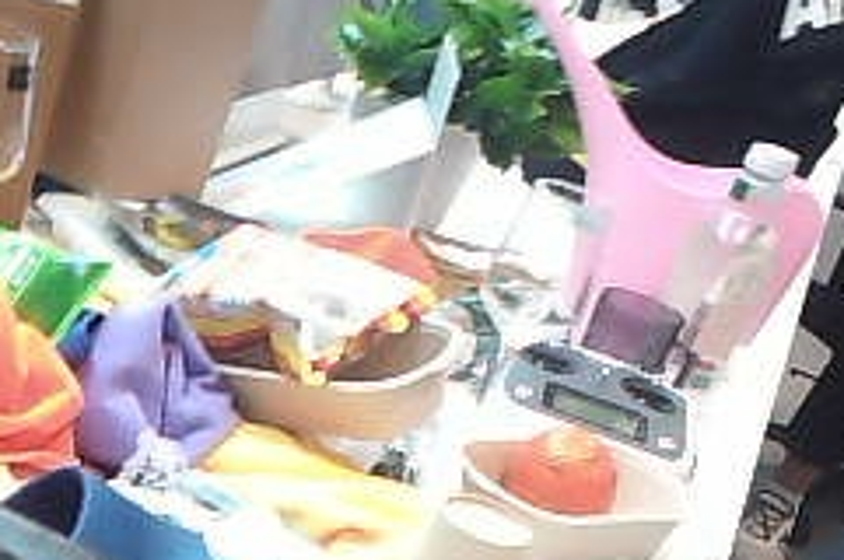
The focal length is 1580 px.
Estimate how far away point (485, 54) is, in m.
1.55
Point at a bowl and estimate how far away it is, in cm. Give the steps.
Position in the image: (379, 397)
Edges: (242, 416), (454, 368)
Apparent size = √((454 - 242)² + (416 - 368)²) = 217 px
Actual size ≈ 14.9 cm
Distance = focal length · actual size / apparent size = 1580 · 14.9 / 217 = 108.5 cm
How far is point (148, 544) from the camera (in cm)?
84.2
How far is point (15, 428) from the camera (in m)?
0.95
